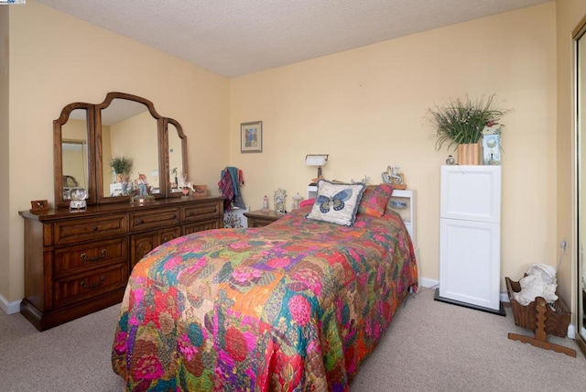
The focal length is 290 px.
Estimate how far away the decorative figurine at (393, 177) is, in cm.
309.0
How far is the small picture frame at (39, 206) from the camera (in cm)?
246.3
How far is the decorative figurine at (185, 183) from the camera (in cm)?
368.6
